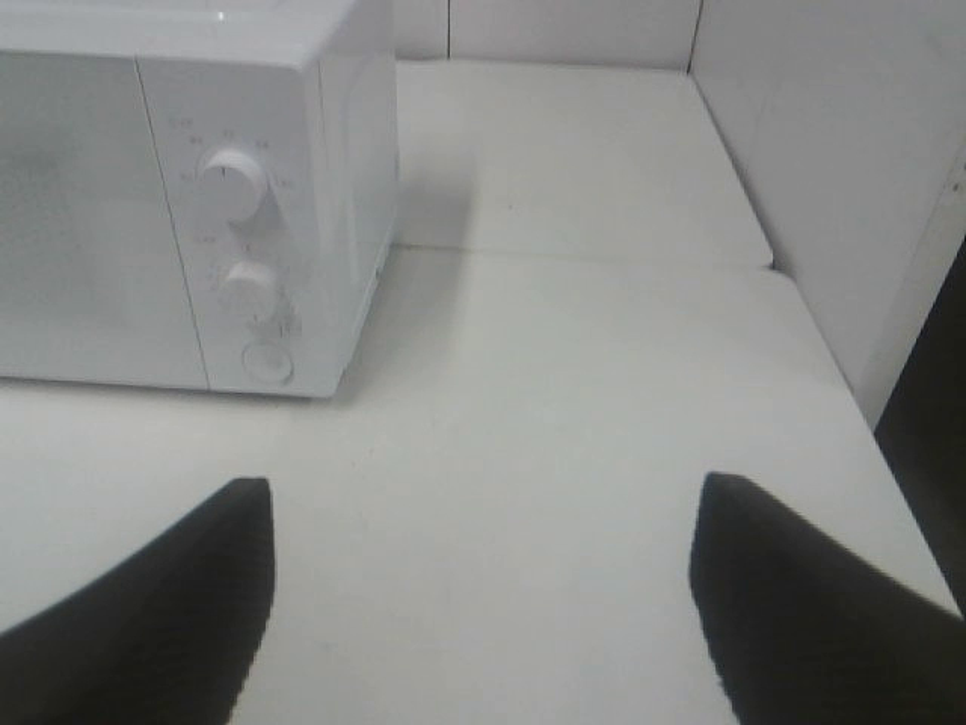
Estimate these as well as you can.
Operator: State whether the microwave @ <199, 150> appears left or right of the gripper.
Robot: Left
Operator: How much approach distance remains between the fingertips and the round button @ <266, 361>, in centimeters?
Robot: 39.5 cm
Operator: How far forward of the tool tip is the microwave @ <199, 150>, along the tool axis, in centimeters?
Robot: 35.0 cm
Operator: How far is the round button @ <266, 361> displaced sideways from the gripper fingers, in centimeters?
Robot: Left 14.5 cm
